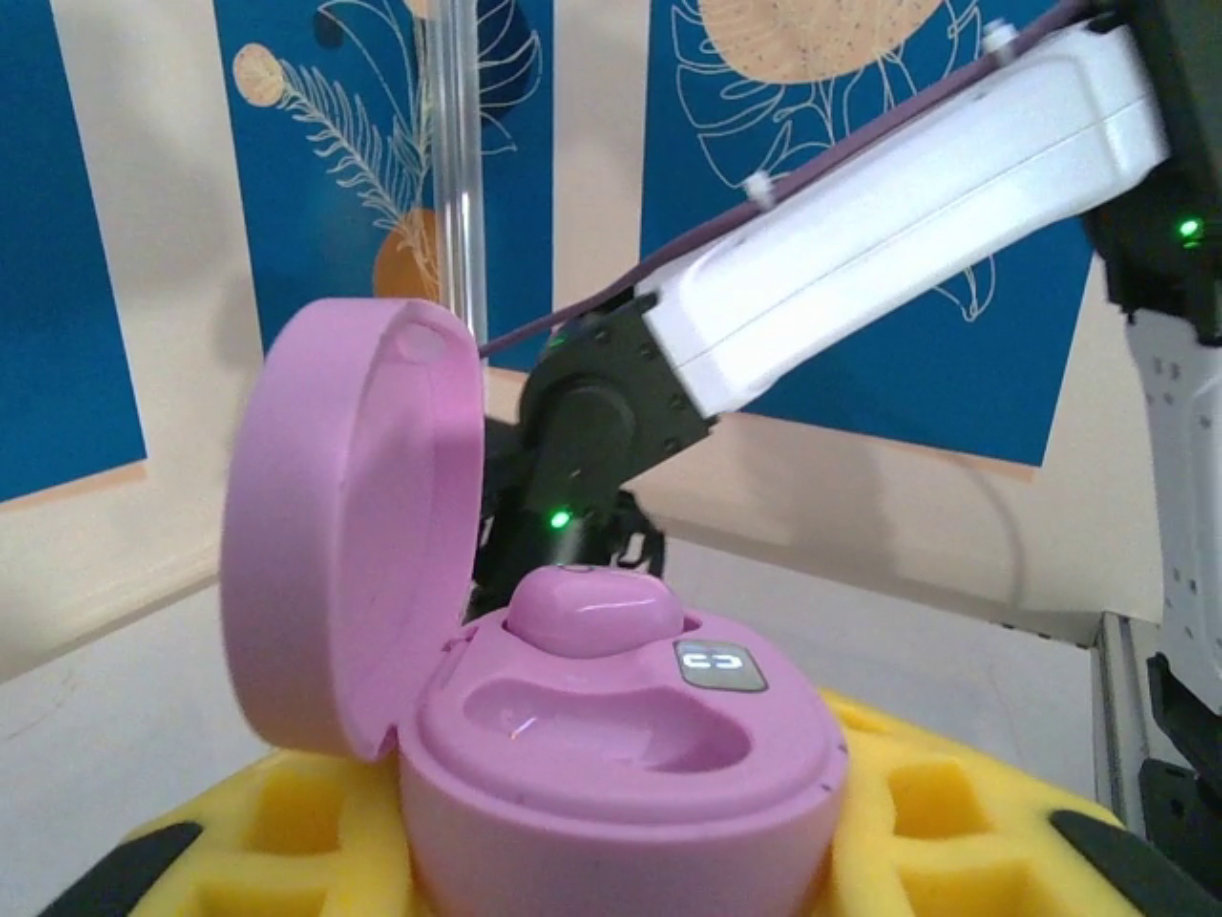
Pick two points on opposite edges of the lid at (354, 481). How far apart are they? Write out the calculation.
Actual size ~ 3.6 cm
Edge pixels: (325, 751), (375, 301)
Size in pixels = sqrt((375 - 325)**2 + (751 - 301)**2) = 453 px
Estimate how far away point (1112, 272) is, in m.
0.31
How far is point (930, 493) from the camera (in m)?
0.73
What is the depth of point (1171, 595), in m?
0.35
